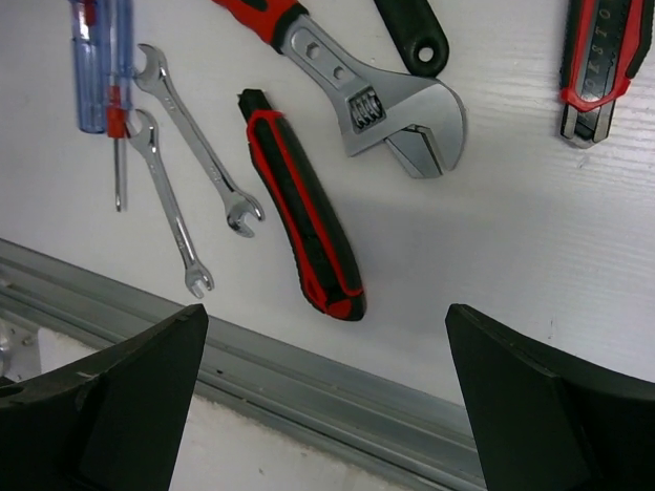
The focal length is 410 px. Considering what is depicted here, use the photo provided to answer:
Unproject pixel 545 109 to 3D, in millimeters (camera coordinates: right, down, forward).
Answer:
(109, -68, 204)

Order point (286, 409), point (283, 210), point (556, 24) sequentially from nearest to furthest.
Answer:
point (556, 24) → point (283, 210) → point (286, 409)

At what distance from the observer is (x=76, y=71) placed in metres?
0.310

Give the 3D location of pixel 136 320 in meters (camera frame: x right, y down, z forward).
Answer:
(-0.177, 0.070, 0.382)

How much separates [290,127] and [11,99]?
0.955ft

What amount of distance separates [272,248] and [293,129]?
0.272 feet

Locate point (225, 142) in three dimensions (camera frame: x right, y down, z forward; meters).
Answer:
(-0.071, -0.072, 0.287)

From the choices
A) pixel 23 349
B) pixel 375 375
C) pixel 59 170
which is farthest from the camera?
pixel 23 349

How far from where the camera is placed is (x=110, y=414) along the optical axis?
0.085 m

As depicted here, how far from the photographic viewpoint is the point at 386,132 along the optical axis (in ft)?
0.742

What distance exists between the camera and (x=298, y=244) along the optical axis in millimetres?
264

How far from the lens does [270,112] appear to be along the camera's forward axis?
253 millimetres

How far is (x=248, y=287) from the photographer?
31.0cm

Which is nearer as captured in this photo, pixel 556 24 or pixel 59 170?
pixel 556 24

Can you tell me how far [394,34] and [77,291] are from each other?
1.249ft

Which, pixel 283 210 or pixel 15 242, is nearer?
pixel 283 210

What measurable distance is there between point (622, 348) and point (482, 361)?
15.2cm

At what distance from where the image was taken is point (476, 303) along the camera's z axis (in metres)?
0.242

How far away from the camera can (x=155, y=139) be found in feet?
1.025

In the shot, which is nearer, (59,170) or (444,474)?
(444,474)

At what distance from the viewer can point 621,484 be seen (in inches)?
2.50

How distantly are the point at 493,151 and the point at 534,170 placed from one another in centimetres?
2.3

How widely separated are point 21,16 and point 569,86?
0.412 m
